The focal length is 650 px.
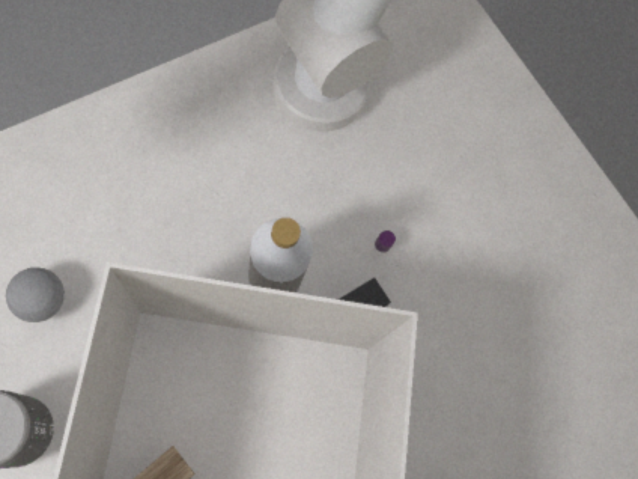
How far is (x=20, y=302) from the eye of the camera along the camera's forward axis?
732 mm

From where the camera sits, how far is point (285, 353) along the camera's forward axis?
81.3cm

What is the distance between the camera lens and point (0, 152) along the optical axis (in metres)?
0.848

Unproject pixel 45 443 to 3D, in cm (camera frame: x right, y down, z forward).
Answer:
(-31.3, 23.3, 72.5)

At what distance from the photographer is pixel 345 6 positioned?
0.725m

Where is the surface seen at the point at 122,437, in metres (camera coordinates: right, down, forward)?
(-0.233, 0.235, 0.757)

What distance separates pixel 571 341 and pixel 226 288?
49.6 centimetres

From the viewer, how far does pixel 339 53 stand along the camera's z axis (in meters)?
0.756

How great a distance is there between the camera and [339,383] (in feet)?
2.659

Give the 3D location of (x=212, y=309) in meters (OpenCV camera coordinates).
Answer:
(-0.120, 0.079, 0.724)

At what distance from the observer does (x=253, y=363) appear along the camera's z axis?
31.65 inches

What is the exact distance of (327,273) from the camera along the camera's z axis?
0.855 m

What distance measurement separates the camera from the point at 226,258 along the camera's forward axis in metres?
0.844
